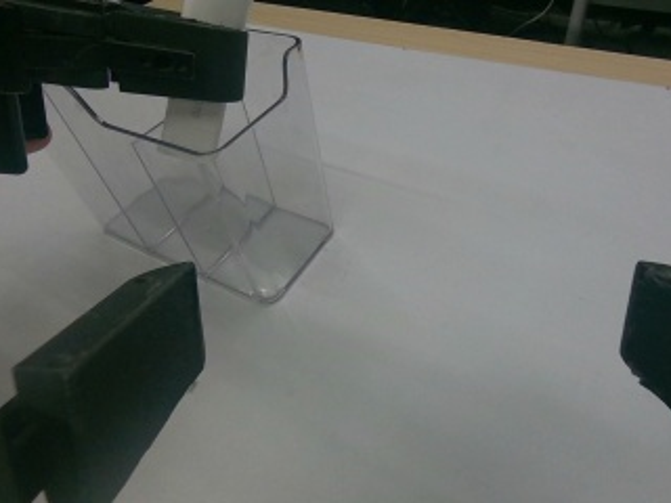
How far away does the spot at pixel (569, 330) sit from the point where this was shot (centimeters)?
18.7 cm.
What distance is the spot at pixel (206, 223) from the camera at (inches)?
7.4 in.
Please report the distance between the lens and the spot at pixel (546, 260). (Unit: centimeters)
21.3 cm.
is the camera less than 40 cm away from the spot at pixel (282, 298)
Yes.
